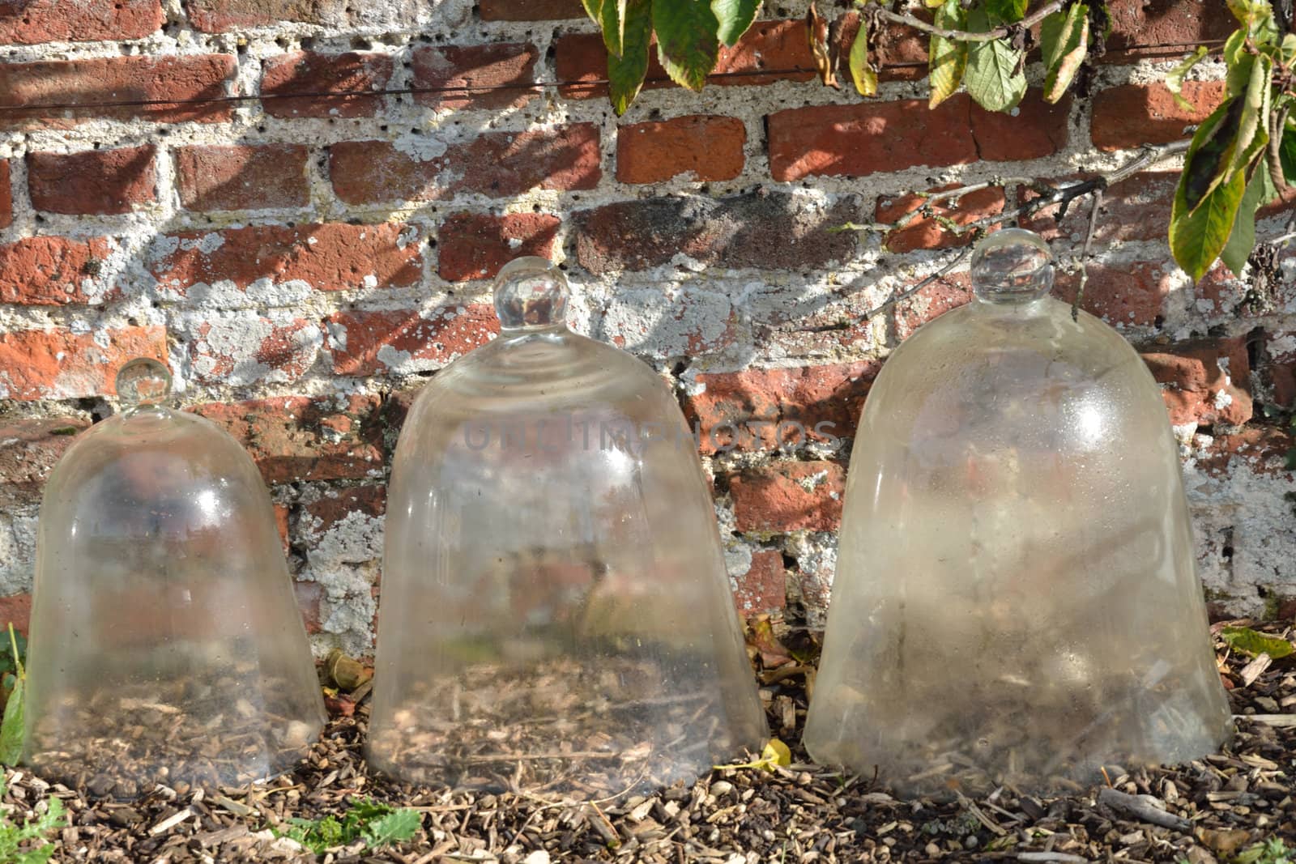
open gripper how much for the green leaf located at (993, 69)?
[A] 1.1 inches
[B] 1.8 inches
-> [B]
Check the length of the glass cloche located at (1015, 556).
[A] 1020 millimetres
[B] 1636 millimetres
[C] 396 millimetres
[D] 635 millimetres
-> [C]
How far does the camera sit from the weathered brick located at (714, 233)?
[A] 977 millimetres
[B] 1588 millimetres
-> [B]
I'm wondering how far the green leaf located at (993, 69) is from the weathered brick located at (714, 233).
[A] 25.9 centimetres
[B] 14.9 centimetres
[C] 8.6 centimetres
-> [A]
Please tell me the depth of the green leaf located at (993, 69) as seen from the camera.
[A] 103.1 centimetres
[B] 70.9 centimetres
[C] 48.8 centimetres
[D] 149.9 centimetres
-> [D]
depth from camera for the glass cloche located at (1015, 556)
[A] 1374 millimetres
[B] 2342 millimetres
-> [A]
